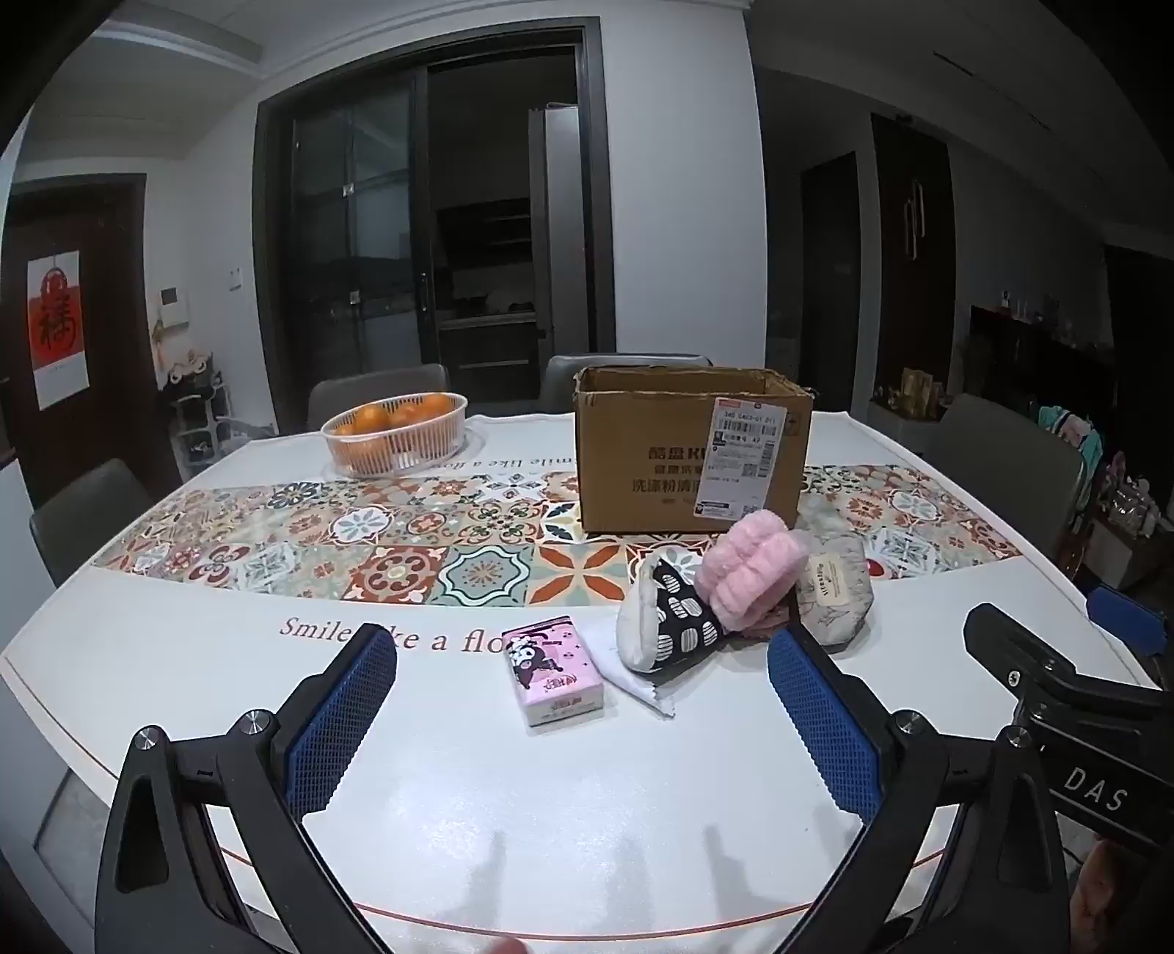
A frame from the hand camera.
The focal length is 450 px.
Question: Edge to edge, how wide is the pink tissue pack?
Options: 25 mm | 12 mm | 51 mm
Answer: 51 mm

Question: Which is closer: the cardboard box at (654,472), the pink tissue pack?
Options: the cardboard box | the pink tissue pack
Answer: the pink tissue pack

